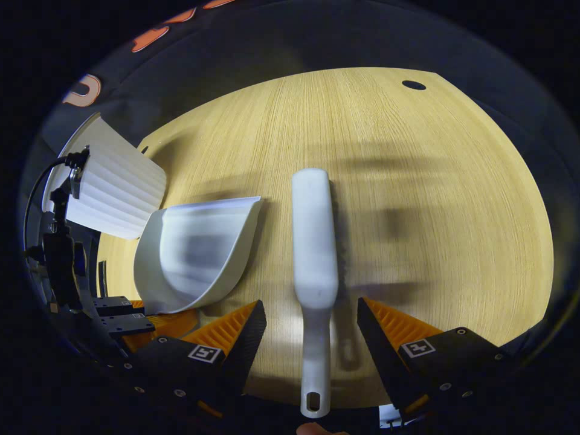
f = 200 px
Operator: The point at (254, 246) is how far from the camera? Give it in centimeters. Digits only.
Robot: 23
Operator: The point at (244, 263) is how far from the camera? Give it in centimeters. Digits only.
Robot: 21
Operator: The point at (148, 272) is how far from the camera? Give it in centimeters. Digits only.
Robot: 23
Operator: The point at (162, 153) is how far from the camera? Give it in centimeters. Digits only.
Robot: 42
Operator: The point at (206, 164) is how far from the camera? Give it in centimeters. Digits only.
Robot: 33
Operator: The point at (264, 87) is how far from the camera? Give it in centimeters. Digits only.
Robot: 39
